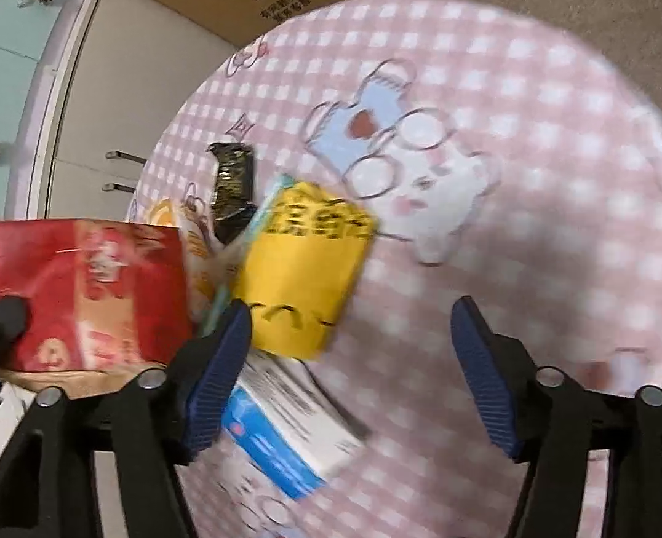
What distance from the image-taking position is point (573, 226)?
15.3 cm

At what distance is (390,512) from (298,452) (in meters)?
0.076

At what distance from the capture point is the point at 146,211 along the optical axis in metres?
0.374

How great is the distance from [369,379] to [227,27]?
1.039 m

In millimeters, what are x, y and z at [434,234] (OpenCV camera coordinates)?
(54, -18, 195)

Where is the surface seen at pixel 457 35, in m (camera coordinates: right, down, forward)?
(0.075, -0.136, 0.185)

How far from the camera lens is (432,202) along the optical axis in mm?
196

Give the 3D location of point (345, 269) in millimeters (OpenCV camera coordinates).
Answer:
(8, 0, 206)

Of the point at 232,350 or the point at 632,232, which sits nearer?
the point at 232,350

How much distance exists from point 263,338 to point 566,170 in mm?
181

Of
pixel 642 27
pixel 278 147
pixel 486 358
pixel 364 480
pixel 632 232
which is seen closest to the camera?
pixel 486 358

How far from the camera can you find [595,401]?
2.73 inches

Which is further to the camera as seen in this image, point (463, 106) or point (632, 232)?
point (463, 106)

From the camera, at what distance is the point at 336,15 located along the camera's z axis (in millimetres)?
237

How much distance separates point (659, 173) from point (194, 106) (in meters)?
0.378

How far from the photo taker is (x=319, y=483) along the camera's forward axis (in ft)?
0.745

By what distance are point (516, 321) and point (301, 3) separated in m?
0.997

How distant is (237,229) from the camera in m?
0.272

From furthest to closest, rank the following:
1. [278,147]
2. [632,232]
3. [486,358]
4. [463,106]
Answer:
[278,147], [463,106], [632,232], [486,358]

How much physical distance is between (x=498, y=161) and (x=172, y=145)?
12.32 inches

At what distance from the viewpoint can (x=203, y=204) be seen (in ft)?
1.023

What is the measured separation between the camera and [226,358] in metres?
0.095

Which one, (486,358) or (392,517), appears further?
(392,517)
